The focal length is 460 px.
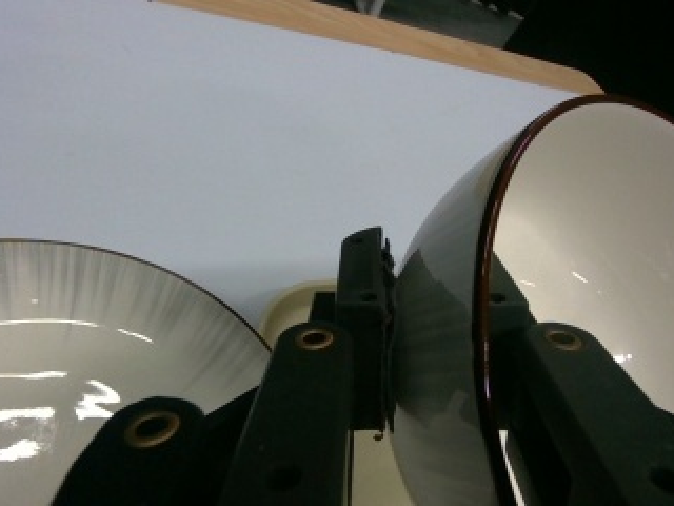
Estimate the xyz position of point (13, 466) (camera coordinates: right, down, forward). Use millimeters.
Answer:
(-100, 67, 149)

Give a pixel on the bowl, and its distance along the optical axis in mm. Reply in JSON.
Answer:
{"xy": [637, 275], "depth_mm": 164}

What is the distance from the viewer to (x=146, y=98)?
26.5cm

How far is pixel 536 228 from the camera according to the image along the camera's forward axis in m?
0.17

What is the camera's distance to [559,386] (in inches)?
2.36

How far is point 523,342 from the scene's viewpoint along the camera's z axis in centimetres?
7.2

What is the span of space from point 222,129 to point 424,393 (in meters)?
0.23

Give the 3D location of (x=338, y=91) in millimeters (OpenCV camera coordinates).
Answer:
(1, -119, 339)

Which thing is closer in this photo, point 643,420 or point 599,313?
point 643,420

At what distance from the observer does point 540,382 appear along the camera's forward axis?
0.06m

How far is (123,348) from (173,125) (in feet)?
0.45

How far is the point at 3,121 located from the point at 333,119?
18.3 cm

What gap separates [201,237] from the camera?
225 mm

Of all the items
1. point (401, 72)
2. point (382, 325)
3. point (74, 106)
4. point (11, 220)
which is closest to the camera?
point (382, 325)

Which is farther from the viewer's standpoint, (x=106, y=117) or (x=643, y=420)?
(x=106, y=117)

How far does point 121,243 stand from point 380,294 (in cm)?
15.9

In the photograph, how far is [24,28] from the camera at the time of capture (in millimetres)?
262

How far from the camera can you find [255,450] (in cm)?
5.3
